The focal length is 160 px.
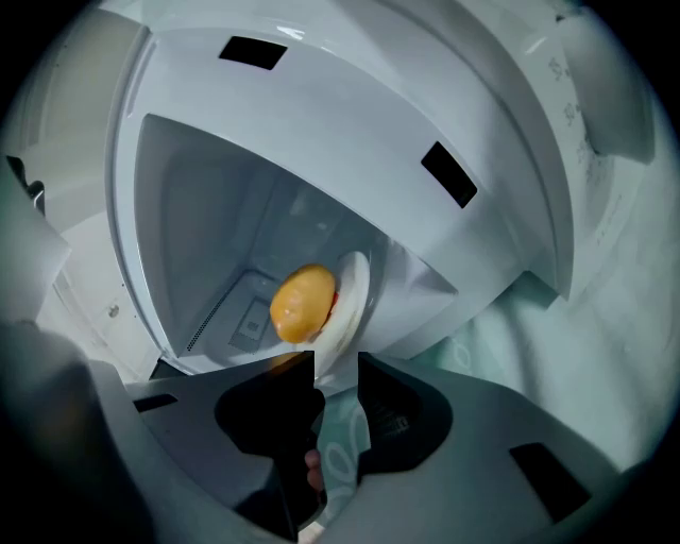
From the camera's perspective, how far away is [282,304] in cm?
14.2

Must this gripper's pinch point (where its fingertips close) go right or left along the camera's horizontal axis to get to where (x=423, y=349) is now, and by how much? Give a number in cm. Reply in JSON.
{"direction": "right", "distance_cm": 6.8}

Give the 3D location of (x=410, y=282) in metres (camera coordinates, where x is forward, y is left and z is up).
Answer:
(0.106, -0.051, -0.006)

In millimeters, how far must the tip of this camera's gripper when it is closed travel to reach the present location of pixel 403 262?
85

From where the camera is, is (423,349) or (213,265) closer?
(423,349)

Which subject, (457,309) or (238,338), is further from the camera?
(238,338)

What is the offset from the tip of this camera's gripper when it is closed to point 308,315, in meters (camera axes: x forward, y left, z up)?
(0.034, 0.019, 0.015)

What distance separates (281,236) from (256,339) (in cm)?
22.1

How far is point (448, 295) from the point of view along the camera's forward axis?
0.08 metres

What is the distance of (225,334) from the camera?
0.808 ft

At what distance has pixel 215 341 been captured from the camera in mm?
218

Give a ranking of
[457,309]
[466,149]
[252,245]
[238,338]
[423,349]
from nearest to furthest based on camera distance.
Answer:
1. [466,149]
2. [457,309]
3. [423,349]
4. [238,338]
5. [252,245]

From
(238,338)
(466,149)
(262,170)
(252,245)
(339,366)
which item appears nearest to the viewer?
(466,149)

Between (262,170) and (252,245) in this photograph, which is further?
(252,245)

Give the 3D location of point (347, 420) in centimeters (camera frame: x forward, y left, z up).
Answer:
(14.5, -1.2, -16.8)

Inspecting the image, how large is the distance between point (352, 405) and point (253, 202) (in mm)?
331

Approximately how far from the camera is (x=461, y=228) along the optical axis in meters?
0.05

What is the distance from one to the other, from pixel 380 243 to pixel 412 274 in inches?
2.46

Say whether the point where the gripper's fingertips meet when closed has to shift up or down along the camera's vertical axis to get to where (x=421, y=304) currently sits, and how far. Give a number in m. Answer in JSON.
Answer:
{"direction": "up", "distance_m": 0.034}

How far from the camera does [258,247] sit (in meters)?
0.35

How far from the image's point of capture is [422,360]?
0.371ft

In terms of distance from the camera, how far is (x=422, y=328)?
89 millimetres

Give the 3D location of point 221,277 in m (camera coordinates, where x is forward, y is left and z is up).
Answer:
(0.258, 0.213, -0.009)

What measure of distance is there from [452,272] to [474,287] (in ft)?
0.07

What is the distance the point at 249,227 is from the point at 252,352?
0.775 ft

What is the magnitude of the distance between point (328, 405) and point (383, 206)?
24.9 centimetres

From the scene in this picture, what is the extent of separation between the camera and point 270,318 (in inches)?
13.21
